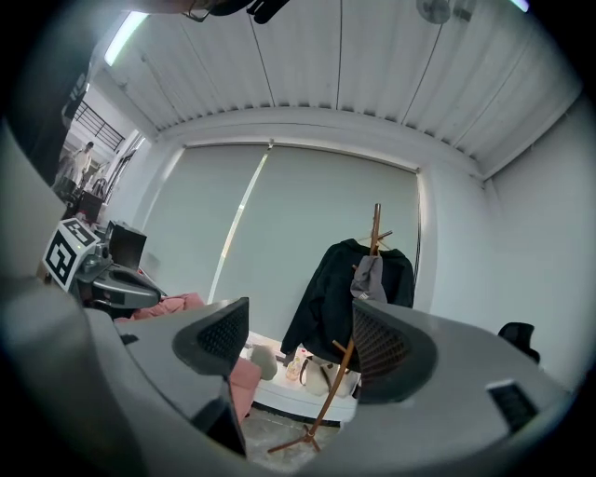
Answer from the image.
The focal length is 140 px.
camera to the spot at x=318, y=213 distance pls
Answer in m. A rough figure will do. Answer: 1.4 meters
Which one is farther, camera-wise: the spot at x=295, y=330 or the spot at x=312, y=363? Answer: the spot at x=312, y=363
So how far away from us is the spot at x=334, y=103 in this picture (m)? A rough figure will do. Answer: 1.3 meters
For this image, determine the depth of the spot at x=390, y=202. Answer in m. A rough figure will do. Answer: 1.4 meters
